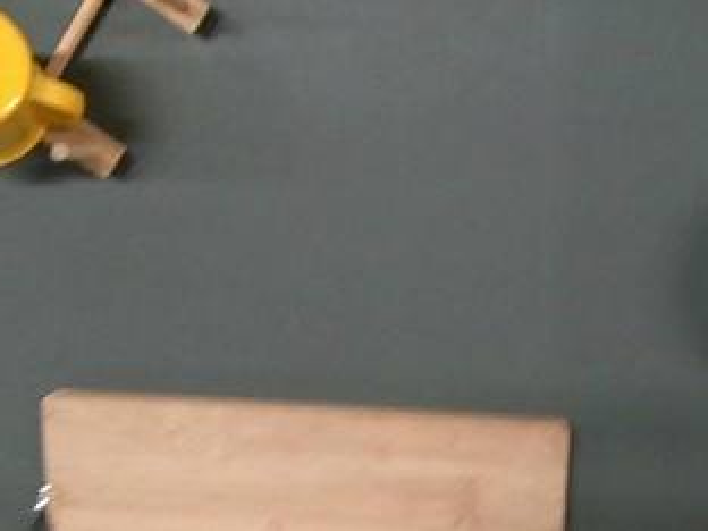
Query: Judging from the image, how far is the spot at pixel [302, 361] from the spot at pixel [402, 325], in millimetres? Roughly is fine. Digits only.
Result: 67
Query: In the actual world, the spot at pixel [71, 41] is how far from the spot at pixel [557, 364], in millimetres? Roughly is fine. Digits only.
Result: 347
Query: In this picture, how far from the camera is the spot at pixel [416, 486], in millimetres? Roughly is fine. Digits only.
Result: 533
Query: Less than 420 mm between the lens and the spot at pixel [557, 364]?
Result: no
